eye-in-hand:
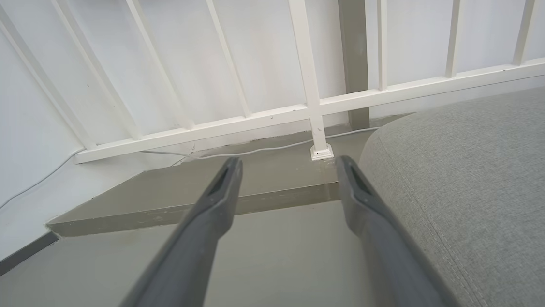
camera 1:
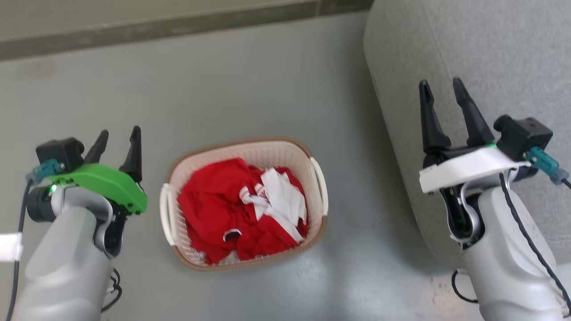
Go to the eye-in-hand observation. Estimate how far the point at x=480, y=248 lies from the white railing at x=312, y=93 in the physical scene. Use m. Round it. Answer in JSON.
{"answer_m": 0.54}
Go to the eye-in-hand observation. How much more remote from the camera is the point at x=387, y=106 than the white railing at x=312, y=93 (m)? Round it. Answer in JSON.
{"answer_m": 0.21}
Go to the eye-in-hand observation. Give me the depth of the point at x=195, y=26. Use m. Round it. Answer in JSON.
{"answer_m": 0.80}
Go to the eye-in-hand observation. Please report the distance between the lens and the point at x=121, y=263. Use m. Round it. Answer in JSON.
{"answer_m": 0.70}
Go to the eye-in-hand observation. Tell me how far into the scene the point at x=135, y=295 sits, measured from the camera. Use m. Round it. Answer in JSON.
{"answer_m": 0.06}
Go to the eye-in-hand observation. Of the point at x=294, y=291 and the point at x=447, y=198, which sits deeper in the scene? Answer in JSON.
{"answer": "point at x=294, y=291"}
